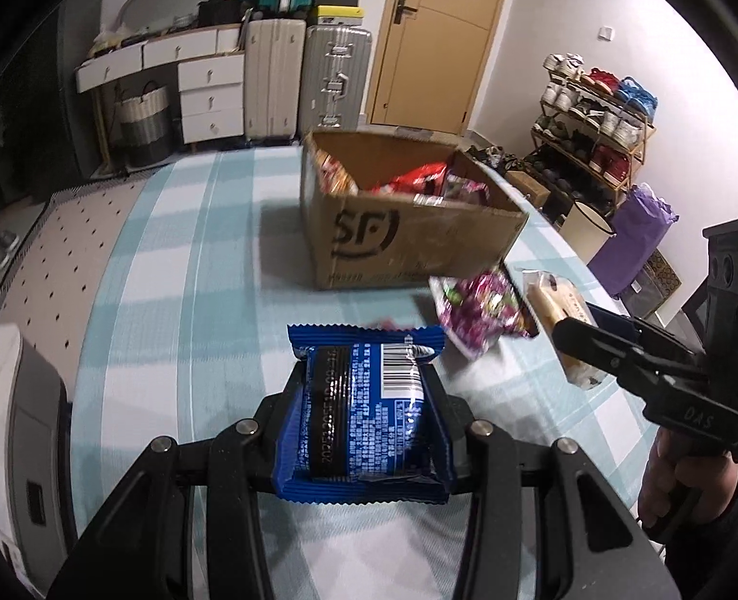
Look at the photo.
### quick q: the biscuit pack at (559,300) under 5 inches from the cam? Format: JSON
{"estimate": false}

### Who's farther from the camera here, the door at (430,55) or the open cardboard box at (411,233)? Format: JSON
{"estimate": "door"}

### How far is the checked tablecloth at (190,291) from me, looking through this camera? (Unit: inches) Format: JSON
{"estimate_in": 9.8}

### Find the distance between the blue snack packet at (365,411) and the checked tablecloth at (190,291). (Unit: inches) Format: JSON
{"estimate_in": 9.2}

### How far into the scene is the blue snack packet at (365,411), counting from the camera? (Unit: inches) Format: JSON
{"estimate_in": 3.8}

### distance camera the purple candy bag at (479,300)
(Unit: inches) Format: JSON
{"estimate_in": 9.9}

